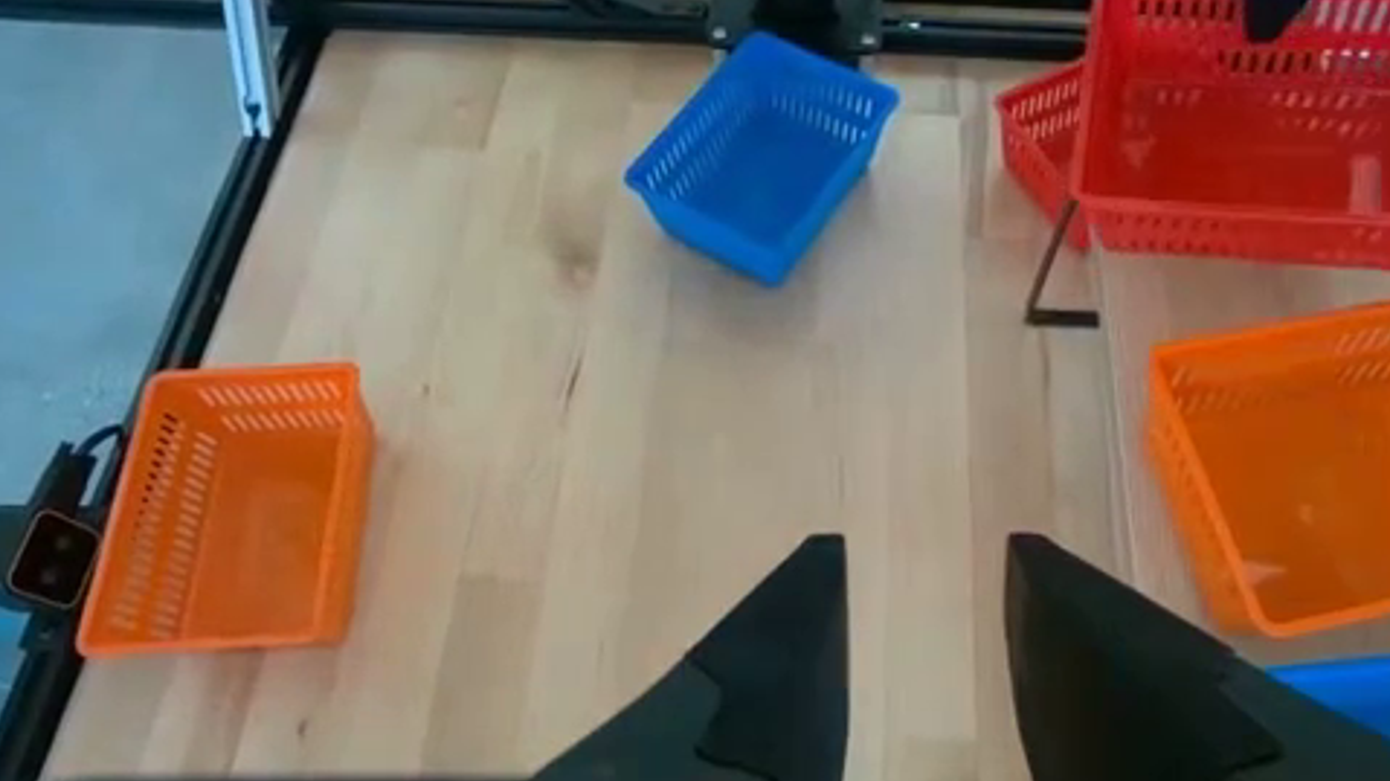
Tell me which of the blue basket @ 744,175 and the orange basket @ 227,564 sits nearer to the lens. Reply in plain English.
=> Going with the orange basket.
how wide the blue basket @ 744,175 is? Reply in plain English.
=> Probably around 119 mm.
